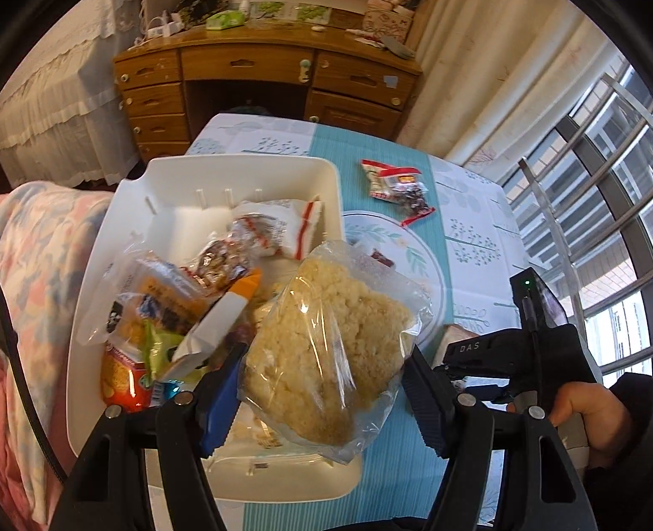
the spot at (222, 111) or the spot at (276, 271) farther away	The spot at (222, 111)
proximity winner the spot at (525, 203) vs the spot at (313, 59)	The spot at (525, 203)
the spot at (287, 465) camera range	18.5 centimeters
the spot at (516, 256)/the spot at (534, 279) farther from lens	The spot at (516, 256)
